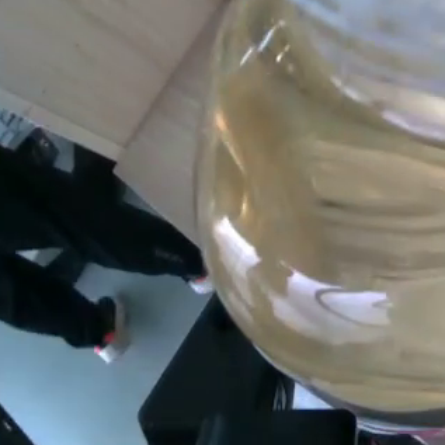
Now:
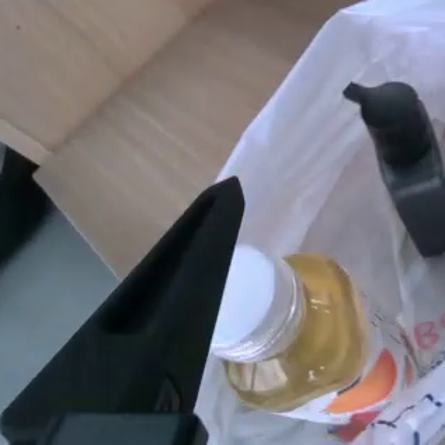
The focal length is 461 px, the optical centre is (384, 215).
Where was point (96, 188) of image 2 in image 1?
[168, 175]
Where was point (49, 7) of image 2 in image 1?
[99, 21]
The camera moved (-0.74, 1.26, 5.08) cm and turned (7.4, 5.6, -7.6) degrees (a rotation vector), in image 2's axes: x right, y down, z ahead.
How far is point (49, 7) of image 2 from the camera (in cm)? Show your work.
Same point in image 1: (99, 21)
Lens distortion: too large to triangulate
Depth by eye ≈ 46.2 cm
